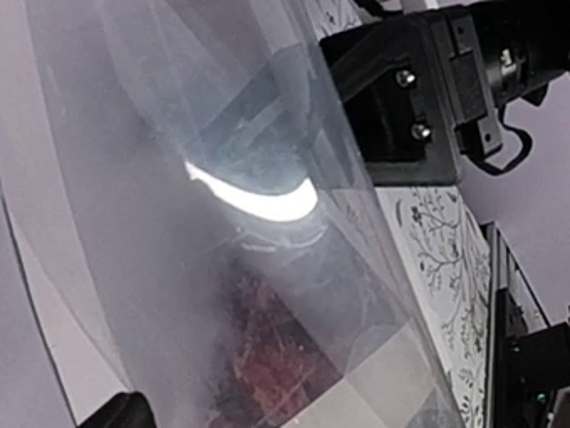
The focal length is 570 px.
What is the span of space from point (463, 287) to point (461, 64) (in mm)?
328

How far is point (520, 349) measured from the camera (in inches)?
19.31

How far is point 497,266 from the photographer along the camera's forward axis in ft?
2.035

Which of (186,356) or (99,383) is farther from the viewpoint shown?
(186,356)

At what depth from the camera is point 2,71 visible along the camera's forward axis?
0.592 ft

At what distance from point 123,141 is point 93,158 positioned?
2.0cm

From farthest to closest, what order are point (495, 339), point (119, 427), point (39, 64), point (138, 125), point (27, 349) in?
point (495, 339), point (138, 125), point (39, 64), point (27, 349), point (119, 427)

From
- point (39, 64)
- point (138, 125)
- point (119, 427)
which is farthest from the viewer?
point (138, 125)

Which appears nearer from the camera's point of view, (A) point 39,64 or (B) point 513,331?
(A) point 39,64

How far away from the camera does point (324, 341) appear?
0.285 m

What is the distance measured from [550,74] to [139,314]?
0.756 ft

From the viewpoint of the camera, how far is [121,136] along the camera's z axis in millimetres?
222

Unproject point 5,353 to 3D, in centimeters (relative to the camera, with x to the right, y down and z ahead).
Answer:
(-8.1, 4.2, 15.0)

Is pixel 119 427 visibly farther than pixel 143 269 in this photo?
No

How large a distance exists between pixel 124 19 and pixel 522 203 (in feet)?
1.811

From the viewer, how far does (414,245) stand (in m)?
0.438

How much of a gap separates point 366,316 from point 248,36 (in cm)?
18.3

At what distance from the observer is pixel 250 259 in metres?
0.262

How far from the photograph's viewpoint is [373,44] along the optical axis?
0.646ft

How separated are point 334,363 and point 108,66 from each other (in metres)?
0.178

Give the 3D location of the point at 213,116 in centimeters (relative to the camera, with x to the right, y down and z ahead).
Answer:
(-3.6, -4.7, 27.9)

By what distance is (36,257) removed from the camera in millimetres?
171

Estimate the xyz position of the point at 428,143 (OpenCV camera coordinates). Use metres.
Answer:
(0.053, -0.026, 0.204)
